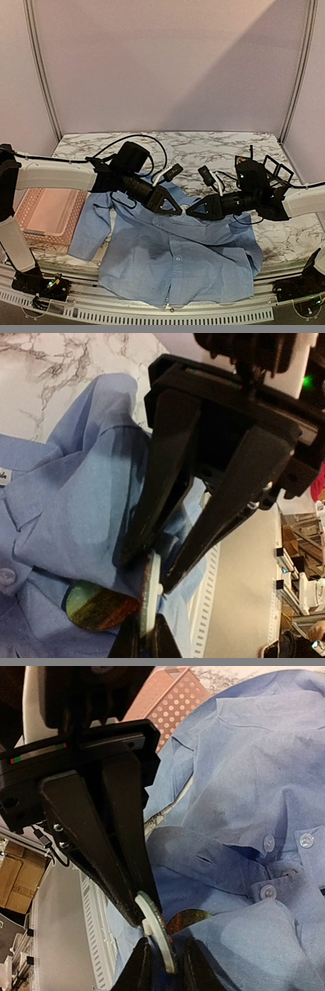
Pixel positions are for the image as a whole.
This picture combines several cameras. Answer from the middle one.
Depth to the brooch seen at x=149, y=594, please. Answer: The distance from the camera to the brooch seen at x=149, y=594 comes out to 8.1 cm.
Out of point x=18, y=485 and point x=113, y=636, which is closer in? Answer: Between point x=18, y=485 and point x=113, y=636, the lens is nearest to point x=113, y=636.
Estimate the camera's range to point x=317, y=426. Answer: Point x=317, y=426 lies at roughly 9.9 cm from the camera.
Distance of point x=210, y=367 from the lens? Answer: The range from the camera to point x=210, y=367 is 11.0 cm.
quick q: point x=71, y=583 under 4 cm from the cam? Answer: no
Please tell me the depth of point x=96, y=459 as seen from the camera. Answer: Measured from the camera, point x=96, y=459 is 10.6 cm away.
